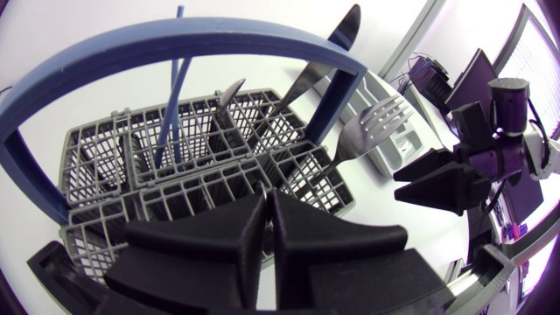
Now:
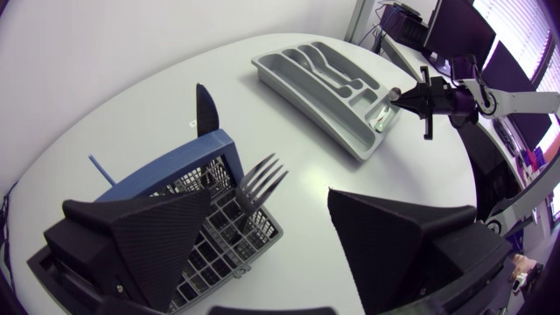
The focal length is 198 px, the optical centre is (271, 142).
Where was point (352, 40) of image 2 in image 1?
[384, 78]
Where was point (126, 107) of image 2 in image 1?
hidden
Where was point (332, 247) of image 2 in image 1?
hidden
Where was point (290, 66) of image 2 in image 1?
hidden
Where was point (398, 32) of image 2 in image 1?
[424, 85]
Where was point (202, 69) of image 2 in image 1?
hidden
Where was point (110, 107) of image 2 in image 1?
hidden
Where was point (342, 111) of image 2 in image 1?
hidden
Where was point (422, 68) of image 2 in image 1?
[453, 111]
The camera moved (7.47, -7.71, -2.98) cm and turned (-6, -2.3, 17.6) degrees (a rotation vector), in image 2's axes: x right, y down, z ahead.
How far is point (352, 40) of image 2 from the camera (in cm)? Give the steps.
In image 1: (384, 78)
Lens distortion: too large to triangulate
Depth by eye ≈ 77.3 cm
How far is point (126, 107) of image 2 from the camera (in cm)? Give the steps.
In image 1: hidden, so can't triangulate
Depth by eye ≈ 41.2 cm
